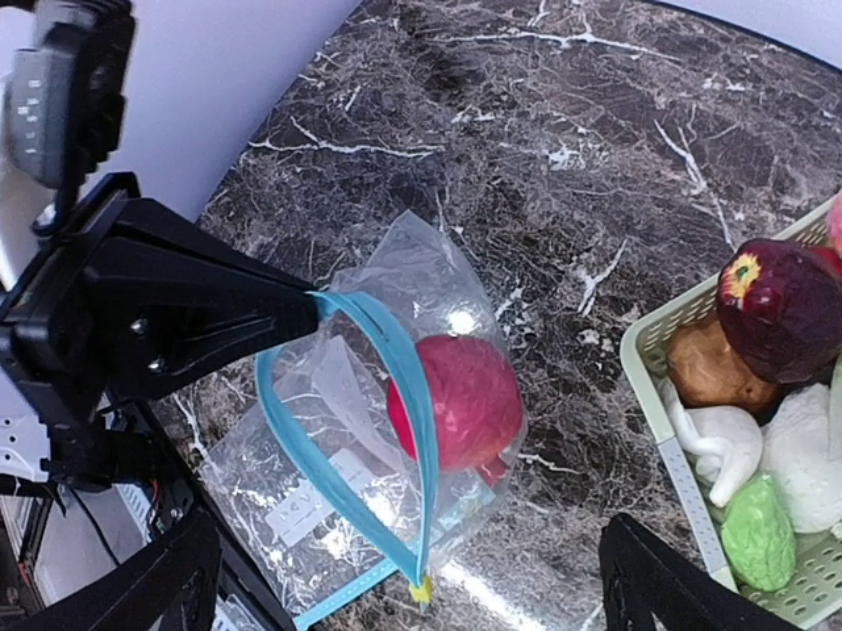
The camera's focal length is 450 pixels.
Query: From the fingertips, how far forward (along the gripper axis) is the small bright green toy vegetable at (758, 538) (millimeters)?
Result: around 29 millimeters
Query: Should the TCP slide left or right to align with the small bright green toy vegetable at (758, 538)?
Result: right
